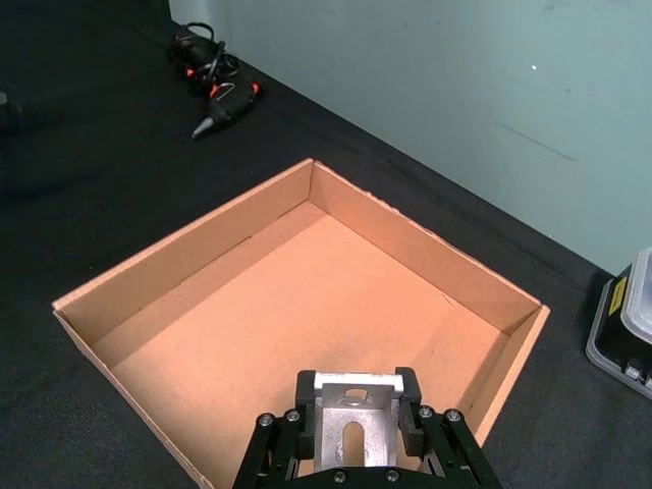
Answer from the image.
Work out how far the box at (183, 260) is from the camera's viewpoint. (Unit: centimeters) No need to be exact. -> 26 cm.
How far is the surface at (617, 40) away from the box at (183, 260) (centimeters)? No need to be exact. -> 54 cm.
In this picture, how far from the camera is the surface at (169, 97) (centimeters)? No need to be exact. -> 42 cm.
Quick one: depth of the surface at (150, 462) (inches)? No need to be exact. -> 8 in.
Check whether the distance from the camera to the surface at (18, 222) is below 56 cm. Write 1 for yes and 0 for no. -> 1
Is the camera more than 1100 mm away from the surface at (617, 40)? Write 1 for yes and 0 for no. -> 0
